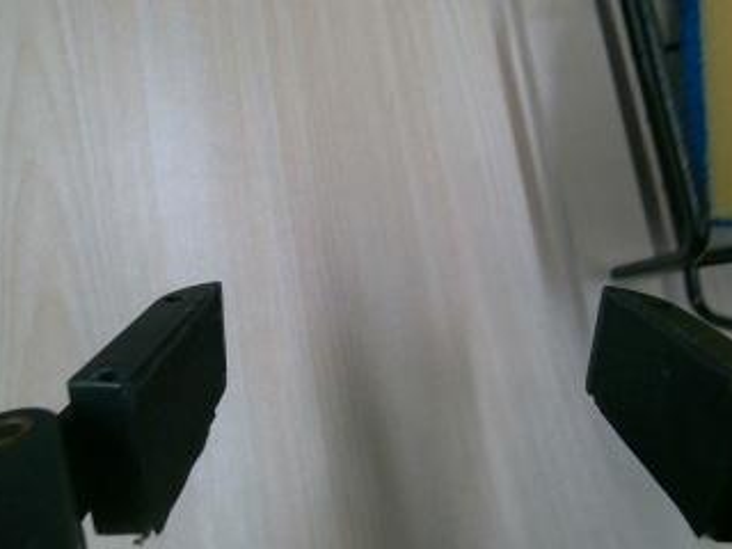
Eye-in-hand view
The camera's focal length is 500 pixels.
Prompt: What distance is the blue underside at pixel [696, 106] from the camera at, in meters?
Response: 0.116 m.

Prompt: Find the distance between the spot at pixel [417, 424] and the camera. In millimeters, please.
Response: Somewhere near 146 mm.

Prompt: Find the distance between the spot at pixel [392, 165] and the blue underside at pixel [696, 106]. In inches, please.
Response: It's about 3.1 in.

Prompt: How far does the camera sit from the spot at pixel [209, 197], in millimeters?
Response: It's 154 mm away.

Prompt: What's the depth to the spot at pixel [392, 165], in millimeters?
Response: I'd say 155 mm.

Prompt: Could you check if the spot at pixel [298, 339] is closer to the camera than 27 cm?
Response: Yes.

